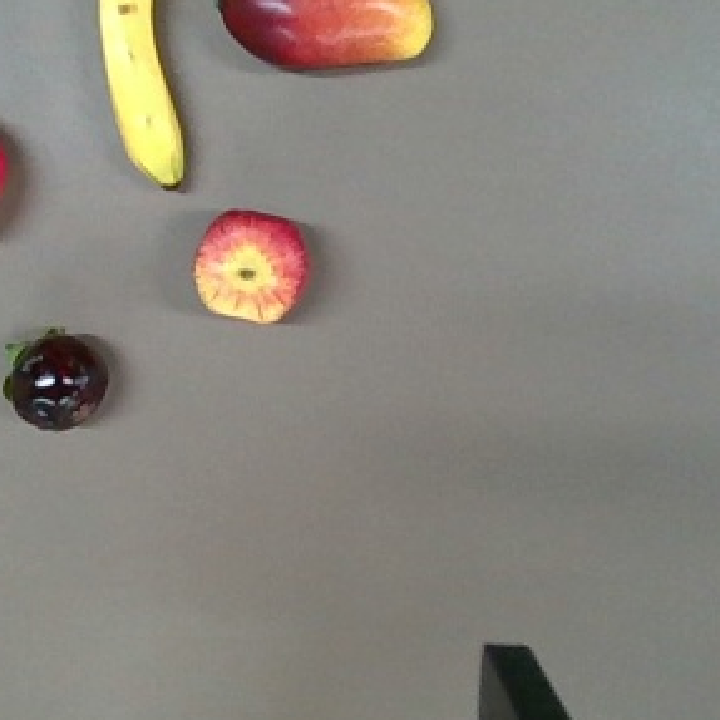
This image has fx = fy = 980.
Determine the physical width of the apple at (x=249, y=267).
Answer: 3 in
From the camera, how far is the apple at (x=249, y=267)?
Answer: 22 in
